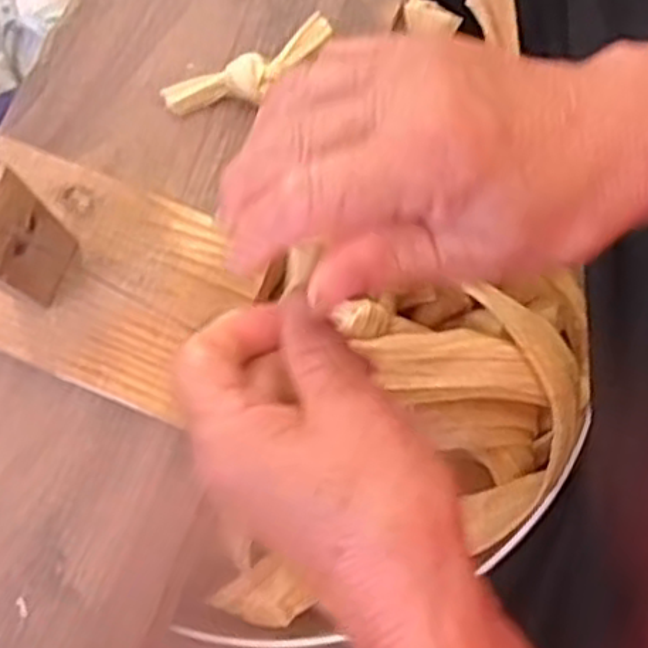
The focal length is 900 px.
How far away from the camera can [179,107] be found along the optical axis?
1.393 feet

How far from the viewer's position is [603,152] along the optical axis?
0.265 m

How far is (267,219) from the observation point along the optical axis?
27.4cm

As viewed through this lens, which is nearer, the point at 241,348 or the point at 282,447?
the point at 282,447

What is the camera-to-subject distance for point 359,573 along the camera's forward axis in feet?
0.863

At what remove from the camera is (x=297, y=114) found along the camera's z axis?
0.280m

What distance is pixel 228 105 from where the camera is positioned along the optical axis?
0.428 m

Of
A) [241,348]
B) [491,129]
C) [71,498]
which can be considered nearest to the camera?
[491,129]

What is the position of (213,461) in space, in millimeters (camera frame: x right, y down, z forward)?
(-34, 42, 279)

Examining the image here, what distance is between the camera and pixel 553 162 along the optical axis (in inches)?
10.30

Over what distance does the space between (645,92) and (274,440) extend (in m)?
0.158

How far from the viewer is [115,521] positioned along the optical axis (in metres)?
0.393

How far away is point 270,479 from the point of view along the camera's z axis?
27.2cm

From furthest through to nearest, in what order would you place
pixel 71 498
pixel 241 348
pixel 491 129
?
pixel 71 498
pixel 241 348
pixel 491 129

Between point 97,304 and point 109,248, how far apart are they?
0.025 meters

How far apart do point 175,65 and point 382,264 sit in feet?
0.725

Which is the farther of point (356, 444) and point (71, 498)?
point (71, 498)

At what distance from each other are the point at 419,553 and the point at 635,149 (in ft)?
0.448

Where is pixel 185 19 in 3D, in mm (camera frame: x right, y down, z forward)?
(-68, -149, 445)

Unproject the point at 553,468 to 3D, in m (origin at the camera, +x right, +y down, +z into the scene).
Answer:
(0.099, 0.063, 0.386)

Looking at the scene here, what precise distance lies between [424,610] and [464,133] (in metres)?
0.136

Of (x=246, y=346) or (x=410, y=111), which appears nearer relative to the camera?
(x=410, y=111)
